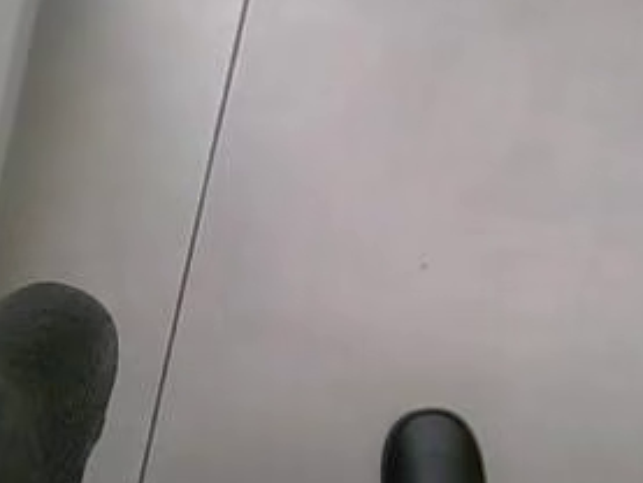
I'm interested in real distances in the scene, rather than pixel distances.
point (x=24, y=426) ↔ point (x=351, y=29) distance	62 cm.
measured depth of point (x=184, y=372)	65 cm.
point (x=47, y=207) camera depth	66 cm.
